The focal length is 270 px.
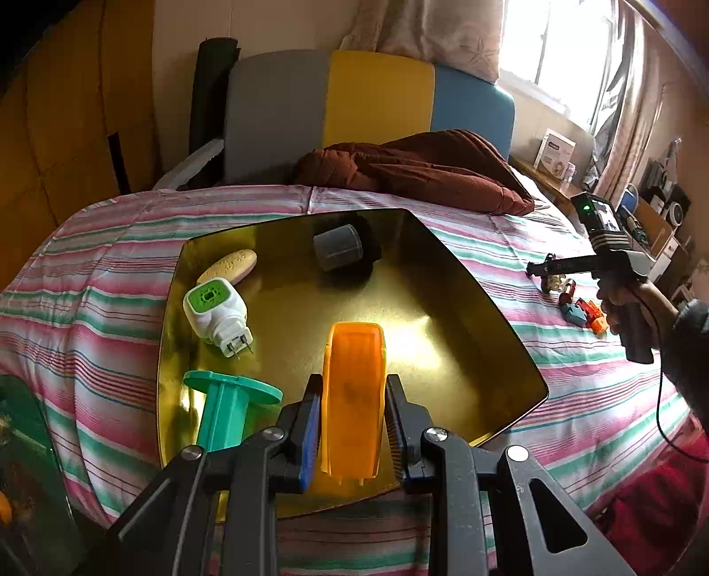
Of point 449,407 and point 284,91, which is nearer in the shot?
point 449,407

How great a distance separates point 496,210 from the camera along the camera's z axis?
47.8 centimetres

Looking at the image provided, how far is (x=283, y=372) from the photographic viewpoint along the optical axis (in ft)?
0.740

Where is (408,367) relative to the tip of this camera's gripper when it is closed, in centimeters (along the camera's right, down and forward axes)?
(5.1, 1.8, 10.9)

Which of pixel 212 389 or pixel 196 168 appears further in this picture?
pixel 196 168

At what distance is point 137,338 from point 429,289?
0.339 meters

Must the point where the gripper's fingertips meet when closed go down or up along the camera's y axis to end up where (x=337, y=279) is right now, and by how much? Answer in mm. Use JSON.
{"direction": "up", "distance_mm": 69}

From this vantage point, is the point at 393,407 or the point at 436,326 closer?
the point at 393,407

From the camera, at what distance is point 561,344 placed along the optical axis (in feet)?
0.925

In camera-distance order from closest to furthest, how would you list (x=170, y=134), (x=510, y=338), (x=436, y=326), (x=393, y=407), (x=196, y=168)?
(x=393, y=407) → (x=510, y=338) → (x=436, y=326) → (x=196, y=168) → (x=170, y=134)

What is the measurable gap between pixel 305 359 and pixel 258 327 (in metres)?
0.059

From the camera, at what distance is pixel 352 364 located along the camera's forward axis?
10.8 cm

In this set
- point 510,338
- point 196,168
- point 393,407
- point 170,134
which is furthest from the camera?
point 170,134

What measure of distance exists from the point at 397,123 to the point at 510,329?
90.5 cm

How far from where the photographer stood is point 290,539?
0.134m

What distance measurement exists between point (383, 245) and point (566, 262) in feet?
0.821

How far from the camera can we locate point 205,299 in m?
0.208

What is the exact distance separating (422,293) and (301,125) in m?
0.839

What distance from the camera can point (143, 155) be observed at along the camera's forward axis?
0.831m

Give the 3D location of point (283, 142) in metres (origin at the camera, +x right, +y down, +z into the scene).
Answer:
(-0.245, -0.602, 0.825)

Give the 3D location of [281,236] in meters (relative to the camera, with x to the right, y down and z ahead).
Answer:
(-0.083, -0.086, 0.304)

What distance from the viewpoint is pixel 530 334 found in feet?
0.935

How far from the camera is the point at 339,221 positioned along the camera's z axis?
31.5 cm

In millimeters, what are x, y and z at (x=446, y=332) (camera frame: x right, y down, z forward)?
(97, 24, 268)

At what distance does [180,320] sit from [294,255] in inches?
6.37

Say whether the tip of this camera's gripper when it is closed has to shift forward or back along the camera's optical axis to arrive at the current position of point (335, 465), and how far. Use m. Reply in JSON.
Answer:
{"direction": "back", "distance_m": 0.030}

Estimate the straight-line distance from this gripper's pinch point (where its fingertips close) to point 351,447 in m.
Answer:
0.036
